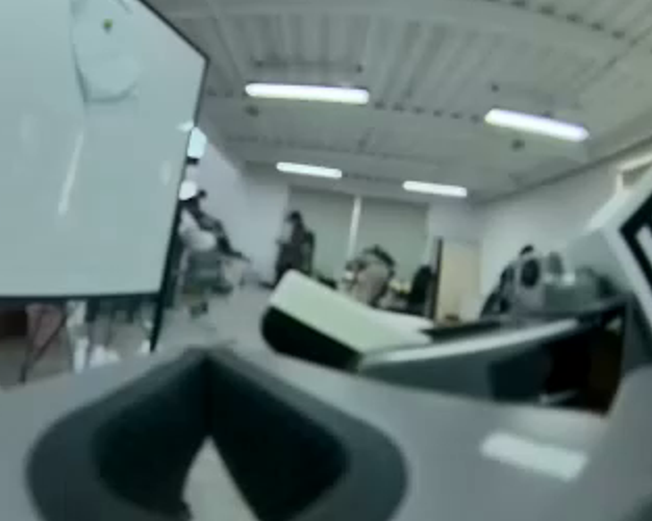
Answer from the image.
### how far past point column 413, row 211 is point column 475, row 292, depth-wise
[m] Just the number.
1.27

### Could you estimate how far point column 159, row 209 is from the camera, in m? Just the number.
0.89

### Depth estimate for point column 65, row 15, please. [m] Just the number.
0.40

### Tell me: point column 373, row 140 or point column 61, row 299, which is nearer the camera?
point column 61, row 299

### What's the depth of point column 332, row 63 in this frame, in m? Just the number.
2.98

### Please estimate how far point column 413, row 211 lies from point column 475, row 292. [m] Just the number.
2.56

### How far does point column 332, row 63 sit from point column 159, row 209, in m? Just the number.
2.89

